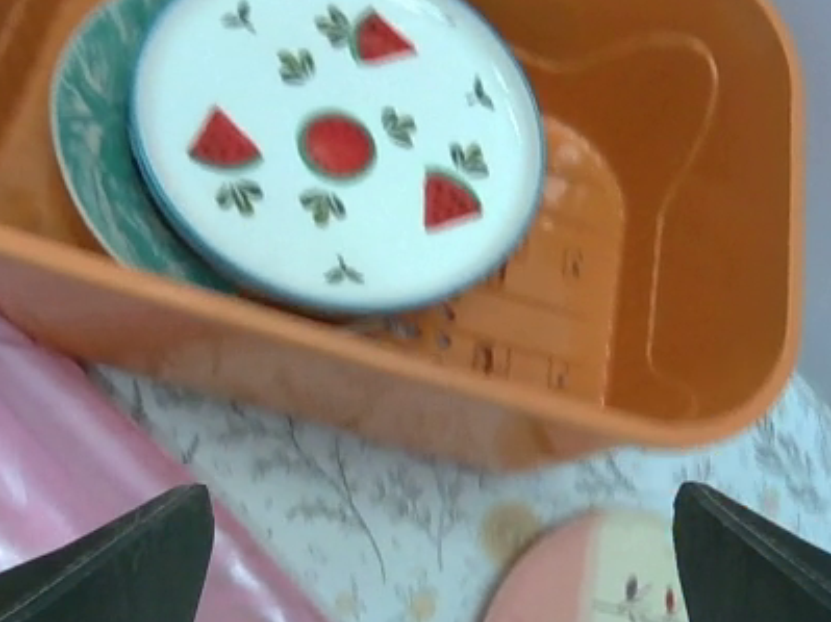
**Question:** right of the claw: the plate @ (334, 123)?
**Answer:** no

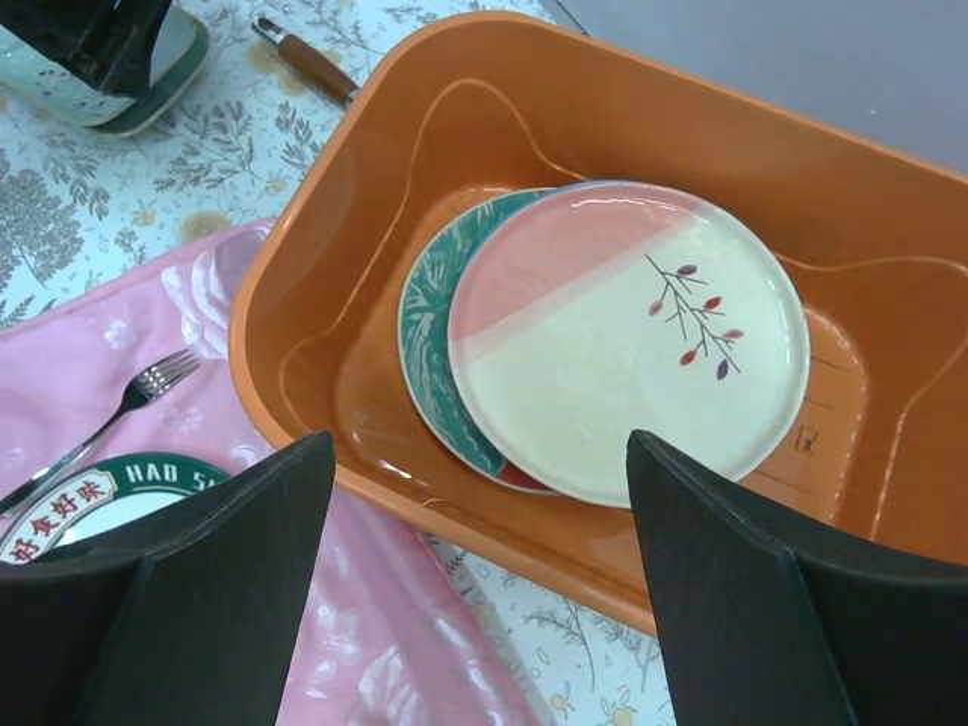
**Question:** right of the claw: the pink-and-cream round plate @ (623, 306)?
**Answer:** yes

